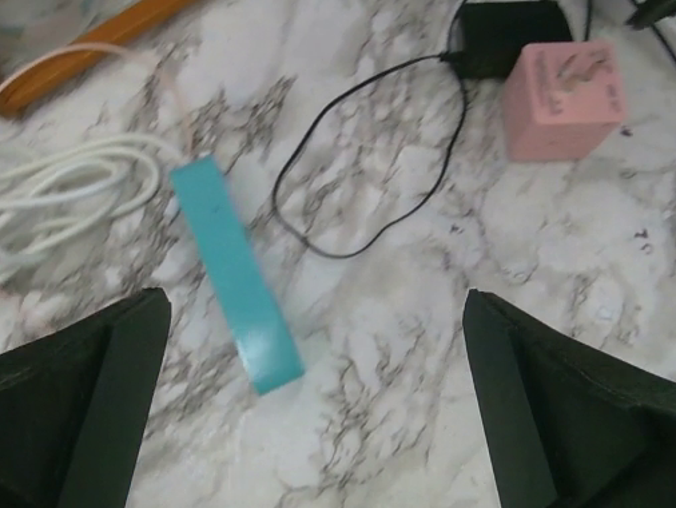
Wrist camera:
How far back from the lens is the teal socket strip located at (234, 273)? [inches]
13.0 inches
What distance separates point (106, 383) from the camera? [inches]
4.3 inches
Work out how far point (452, 227) is from the camera's viewpoint. [inches]
15.1 inches
Depth estimate for point (536, 272), please. [inches]
14.9 inches
Could you estimate how far point (480, 12) is from the camera? [inches]
14.2 inches
how far away is point (422, 158) from the camera in this shot
[inches]
15.4 inches
